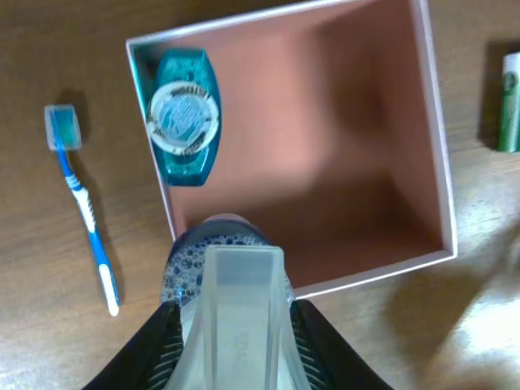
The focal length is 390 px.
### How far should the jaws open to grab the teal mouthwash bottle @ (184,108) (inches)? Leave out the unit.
1.2

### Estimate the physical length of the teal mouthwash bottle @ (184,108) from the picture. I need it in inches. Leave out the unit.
2.9

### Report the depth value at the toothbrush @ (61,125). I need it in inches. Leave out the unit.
12.6

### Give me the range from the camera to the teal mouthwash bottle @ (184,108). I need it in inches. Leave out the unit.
6.5

